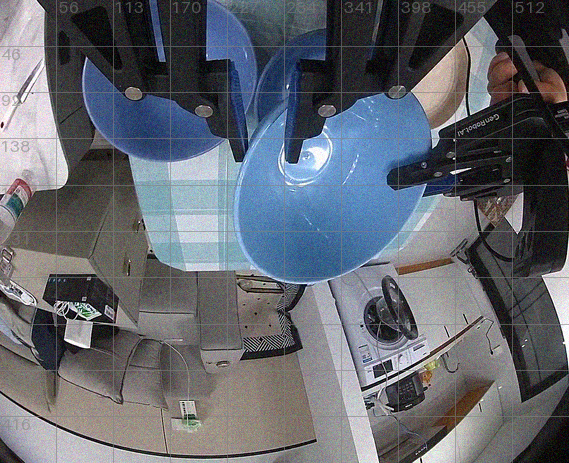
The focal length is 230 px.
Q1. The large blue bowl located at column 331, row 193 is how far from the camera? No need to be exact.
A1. Roughly 220 mm.

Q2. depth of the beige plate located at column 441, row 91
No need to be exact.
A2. The depth is 267 mm.

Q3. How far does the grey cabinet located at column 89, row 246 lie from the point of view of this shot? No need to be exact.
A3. Maybe 361 mm.

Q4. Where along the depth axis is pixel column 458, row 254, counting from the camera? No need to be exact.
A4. 2119 mm.

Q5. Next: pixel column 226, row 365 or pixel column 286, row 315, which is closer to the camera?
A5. The closer one is pixel column 226, row 365.

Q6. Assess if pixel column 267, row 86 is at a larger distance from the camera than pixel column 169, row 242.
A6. nope

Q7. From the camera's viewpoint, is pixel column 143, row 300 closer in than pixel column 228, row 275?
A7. yep

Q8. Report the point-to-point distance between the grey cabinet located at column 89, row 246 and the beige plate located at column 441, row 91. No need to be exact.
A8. Looks like 734 mm.

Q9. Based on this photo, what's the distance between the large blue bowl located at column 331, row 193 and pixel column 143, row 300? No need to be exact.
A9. About 994 mm.

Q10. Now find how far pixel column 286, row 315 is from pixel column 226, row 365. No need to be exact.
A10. About 882 mm, straight-line.

